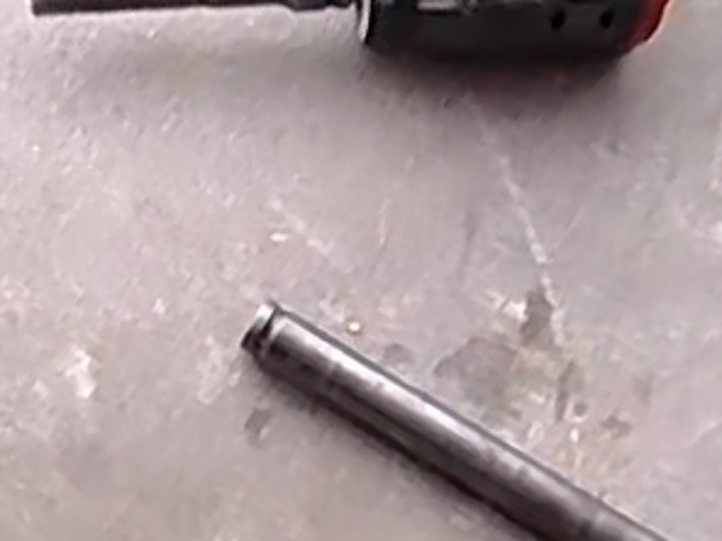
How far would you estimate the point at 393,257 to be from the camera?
54.3 cm

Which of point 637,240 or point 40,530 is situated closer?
point 40,530

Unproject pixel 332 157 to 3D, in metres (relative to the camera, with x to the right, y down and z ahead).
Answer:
(-0.011, -0.045, 0.548)

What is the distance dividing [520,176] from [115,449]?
0.631 ft

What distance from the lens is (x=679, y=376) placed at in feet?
1.797

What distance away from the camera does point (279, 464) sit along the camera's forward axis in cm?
51.5

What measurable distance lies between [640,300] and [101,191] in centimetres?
21.5

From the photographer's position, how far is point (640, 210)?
0.562m

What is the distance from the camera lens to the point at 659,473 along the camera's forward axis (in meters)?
0.534

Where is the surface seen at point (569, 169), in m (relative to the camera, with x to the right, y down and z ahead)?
(0.083, -0.041, 0.561)

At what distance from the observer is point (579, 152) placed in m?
0.563

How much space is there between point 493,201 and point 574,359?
6.9 centimetres

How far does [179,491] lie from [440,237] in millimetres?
141

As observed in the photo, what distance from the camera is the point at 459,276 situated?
54.4 centimetres

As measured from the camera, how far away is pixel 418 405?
51.3 centimetres

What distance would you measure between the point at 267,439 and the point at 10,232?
12.7 cm

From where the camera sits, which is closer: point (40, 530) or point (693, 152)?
point (40, 530)

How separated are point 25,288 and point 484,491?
0.614 ft

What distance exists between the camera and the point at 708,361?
551 millimetres

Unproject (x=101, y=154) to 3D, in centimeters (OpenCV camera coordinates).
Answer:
(-10.3, -4.6, 53.6)

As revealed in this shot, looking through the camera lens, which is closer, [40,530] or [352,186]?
[40,530]
